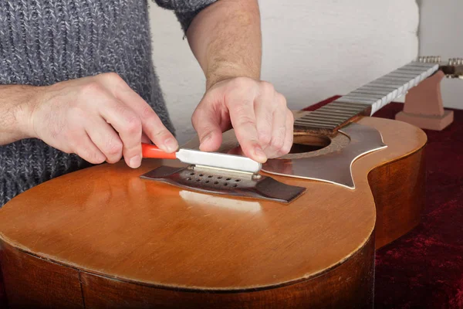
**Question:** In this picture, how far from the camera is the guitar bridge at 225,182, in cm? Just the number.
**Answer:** 96.2

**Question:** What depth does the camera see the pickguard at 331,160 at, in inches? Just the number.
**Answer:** 40.8

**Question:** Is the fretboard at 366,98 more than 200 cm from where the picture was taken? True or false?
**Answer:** False.

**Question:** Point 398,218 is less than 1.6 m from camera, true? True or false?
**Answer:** True.

